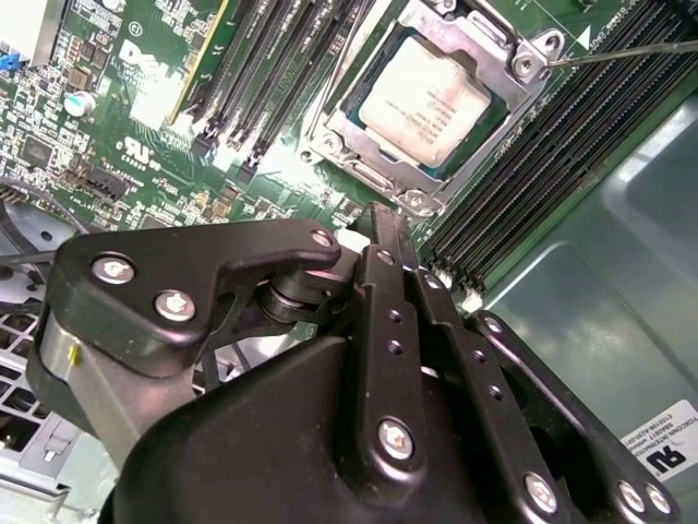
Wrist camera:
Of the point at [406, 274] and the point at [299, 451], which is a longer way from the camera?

the point at [406, 274]

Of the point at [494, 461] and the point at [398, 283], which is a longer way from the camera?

the point at [398, 283]

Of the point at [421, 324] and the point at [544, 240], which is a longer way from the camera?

the point at [544, 240]

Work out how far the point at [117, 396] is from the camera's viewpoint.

roughly 6.7cm

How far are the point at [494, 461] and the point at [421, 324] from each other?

roughly 4.5cm

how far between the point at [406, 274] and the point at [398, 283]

roughly 1.7cm

